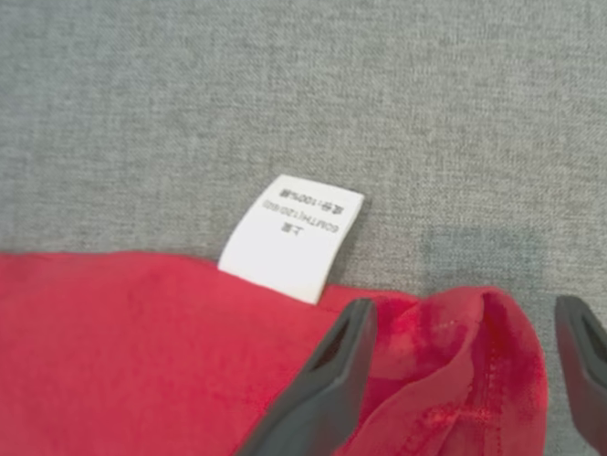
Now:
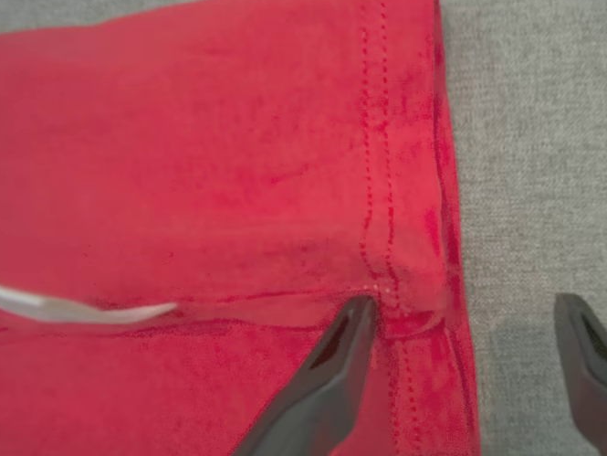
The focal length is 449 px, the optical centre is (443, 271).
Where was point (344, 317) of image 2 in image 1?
on the gripper
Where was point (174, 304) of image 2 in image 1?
out of view
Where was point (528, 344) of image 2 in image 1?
out of view
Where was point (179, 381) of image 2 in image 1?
out of view
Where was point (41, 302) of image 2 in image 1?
out of view
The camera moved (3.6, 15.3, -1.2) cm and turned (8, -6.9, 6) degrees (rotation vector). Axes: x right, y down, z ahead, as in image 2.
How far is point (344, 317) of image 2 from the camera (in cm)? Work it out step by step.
In image 1: it moves with the camera, so can't triangulate
Depth by eye ≈ 9.8 cm
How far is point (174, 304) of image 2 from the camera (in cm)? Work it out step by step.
In image 1: out of view, so can't triangulate
Depth by eye ≈ 11.6 cm
